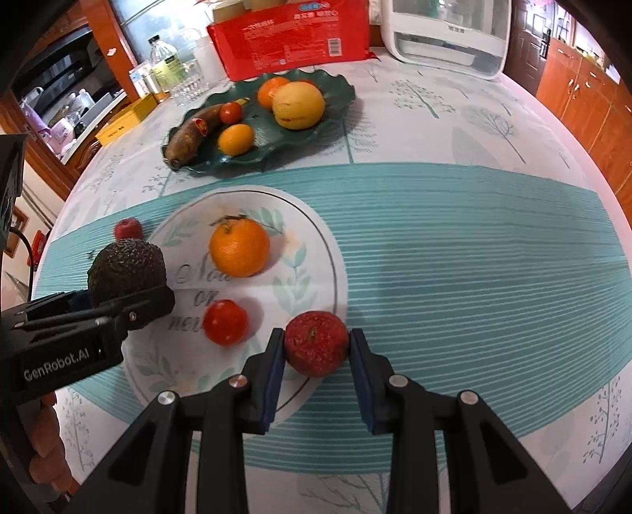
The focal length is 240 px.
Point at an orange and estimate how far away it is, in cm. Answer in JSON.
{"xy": [240, 243], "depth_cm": 13.8}
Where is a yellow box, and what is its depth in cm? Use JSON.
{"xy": [139, 111], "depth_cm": 36.9}
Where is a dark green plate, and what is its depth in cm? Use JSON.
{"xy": [271, 136], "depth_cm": 22.1}
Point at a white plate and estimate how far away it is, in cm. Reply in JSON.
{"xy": [303, 275], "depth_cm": 15.7}
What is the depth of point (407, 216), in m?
0.165
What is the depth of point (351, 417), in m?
0.117
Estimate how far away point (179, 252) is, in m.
0.181
